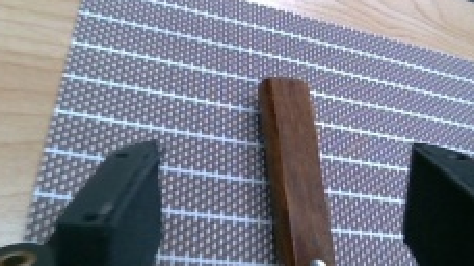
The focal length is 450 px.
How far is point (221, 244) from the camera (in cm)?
12.6
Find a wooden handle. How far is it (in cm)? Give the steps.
Location: (304, 246)
Edges: (276, 242), (330, 235)
Span in pixels = √((330 - 276)² + (242 - 235)²) = 54 px
Real span ≈ 1.5 cm
Distance from the camera = focal length · real span / span in pixels = 450 · 1.5 / 54 = 12.5 cm
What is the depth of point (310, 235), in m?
0.123
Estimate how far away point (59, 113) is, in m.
0.128
